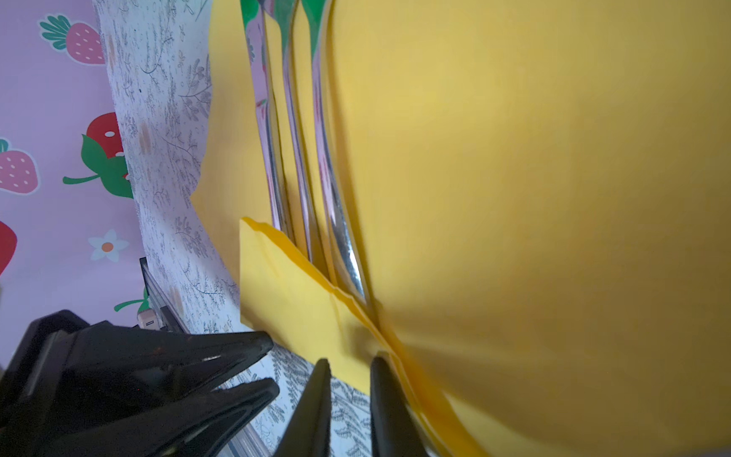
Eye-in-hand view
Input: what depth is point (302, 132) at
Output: roughly 4.2 inches
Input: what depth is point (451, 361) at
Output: roughly 3.2 inches
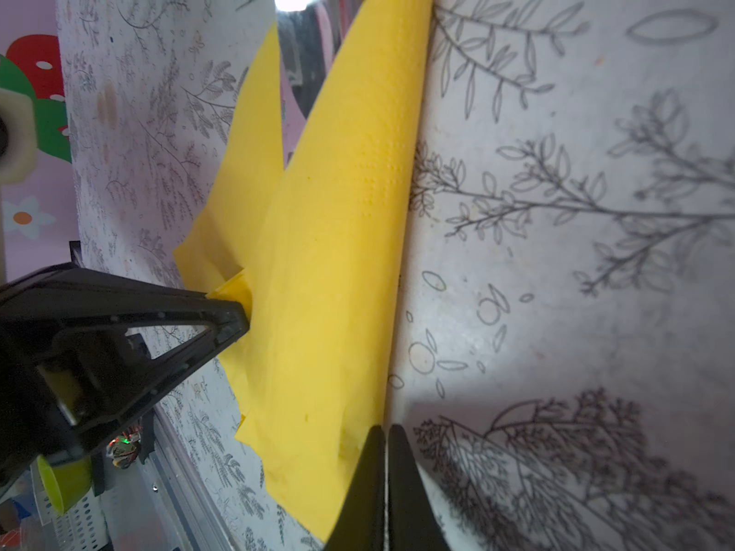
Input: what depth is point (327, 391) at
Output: roughly 4.2 inches
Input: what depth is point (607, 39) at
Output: roughly 2.1 inches
